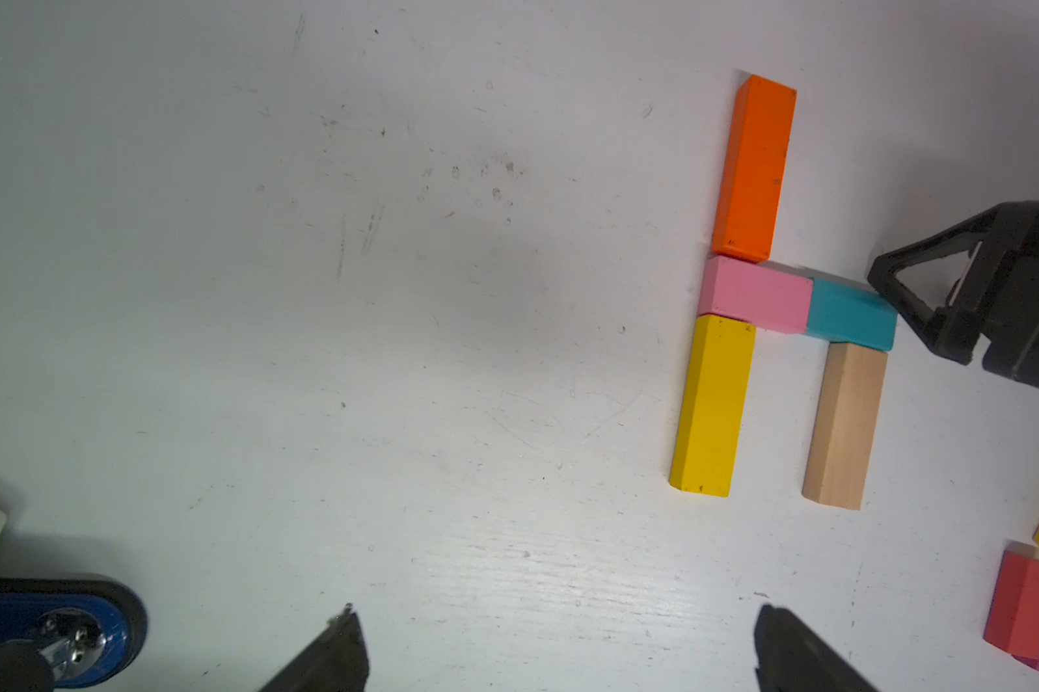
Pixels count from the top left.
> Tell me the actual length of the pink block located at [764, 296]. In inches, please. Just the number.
2.4
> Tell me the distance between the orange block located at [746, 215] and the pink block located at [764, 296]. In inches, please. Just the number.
1.6
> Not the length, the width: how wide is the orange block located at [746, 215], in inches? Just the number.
1.3
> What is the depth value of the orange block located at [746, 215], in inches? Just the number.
9.1
